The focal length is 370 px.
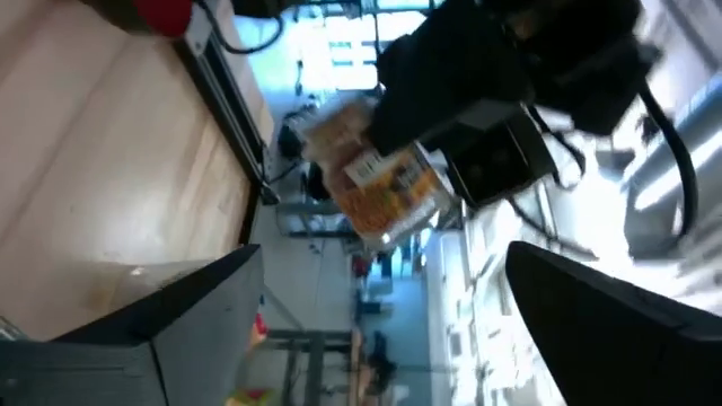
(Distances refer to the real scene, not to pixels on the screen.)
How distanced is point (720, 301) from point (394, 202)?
3.143 metres

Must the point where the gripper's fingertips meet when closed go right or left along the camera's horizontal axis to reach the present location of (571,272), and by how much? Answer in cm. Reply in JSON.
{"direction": "right", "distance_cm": 4.0}

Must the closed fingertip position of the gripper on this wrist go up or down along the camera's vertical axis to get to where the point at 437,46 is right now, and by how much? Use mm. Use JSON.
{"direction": "up", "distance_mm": 81}

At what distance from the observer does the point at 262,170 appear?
680mm

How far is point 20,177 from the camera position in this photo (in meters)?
0.254

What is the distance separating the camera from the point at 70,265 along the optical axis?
0.961 ft

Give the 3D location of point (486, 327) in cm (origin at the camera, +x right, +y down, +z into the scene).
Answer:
(128.0, 126.2, 366.8)

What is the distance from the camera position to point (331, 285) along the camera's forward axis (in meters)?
3.685

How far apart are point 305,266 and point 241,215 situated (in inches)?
121.33

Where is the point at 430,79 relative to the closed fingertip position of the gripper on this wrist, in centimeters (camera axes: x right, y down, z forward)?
(1.7, -6.6, 3.4)

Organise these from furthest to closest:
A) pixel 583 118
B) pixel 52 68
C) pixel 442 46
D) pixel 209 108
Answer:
pixel 209 108
pixel 52 68
pixel 583 118
pixel 442 46

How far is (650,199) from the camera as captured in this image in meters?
2.598

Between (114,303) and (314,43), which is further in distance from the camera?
(314,43)

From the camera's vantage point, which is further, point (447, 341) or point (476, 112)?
point (447, 341)

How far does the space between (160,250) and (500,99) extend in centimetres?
39.4

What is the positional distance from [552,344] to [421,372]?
3.872 meters

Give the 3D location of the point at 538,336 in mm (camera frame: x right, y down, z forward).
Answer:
(48, 36, 98)

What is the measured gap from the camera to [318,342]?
9.833 feet

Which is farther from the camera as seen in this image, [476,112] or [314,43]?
[314,43]

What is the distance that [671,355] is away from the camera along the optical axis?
61 mm

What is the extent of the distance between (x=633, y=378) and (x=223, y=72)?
1.860 ft

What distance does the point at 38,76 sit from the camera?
26.7cm

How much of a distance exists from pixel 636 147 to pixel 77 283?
332.7 cm

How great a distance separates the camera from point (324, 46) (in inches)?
150.99

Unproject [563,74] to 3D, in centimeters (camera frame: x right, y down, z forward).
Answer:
(8.6, -5.3, 15.4)

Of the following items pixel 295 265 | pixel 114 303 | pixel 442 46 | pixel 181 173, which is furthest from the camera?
pixel 295 265

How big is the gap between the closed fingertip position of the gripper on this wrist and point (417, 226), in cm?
3.4
